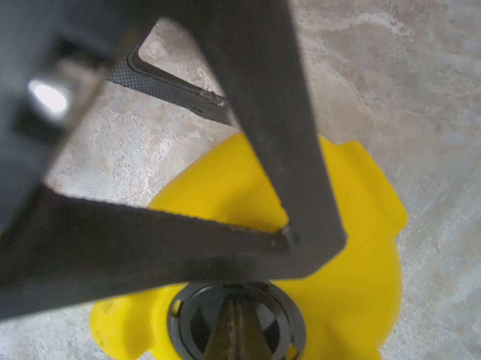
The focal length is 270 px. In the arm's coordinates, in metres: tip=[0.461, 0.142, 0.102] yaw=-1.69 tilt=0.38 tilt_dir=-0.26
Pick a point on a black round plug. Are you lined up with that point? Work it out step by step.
Black round plug: at (194, 320)
Going straight down, the gripper lands at: (228, 221)
Error right in the picture ~ -0.014 m
Error up in the picture ~ -0.003 m
Picture right, in the arm's axes = (cos(yaw), sin(yaw)) = (cos(-1.69), sin(-1.69)) = (-0.119, -0.993)
Picture up, in the arm's axes = (-sin(yaw), cos(yaw)) = (0.993, -0.119)
Move = error right * picture right + error up * picture up = -0.014 * (-0.119, -0.993) + (-0.003) * (0.993, -0.119) = (-0.001, 0.014) m
Target = tip + move = (0.461, 0.142) + (-0.001, 0.014) = (0.460, 0.156) m
Length of the move = sqrt((-0.001)**2 + 0.014**2) = 0.014 m
Lined up (within 0.02 m)? 0.014 < 0.02, so yes
